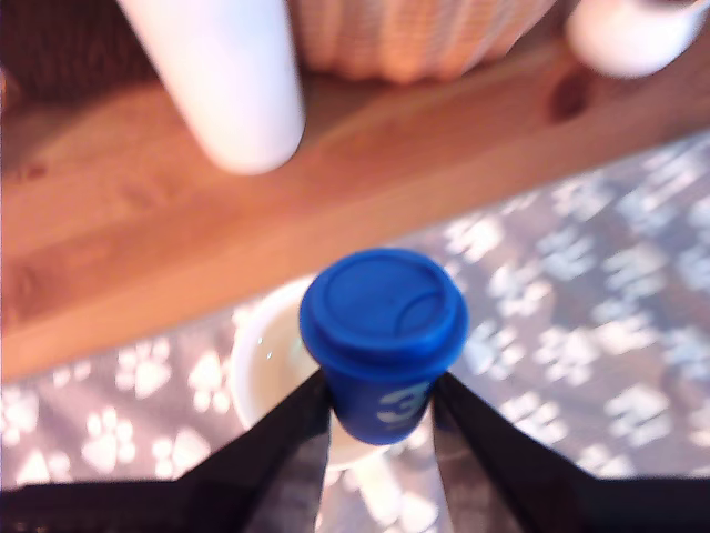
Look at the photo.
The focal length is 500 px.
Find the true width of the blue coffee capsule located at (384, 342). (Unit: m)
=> The real-world width of the blue coffee capsule located at (384, 342) is close to 0.030 m.
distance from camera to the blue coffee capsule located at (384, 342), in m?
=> The z-distance from the camera to the blue coffee capsule located at (384, 342) is 0.089 m.
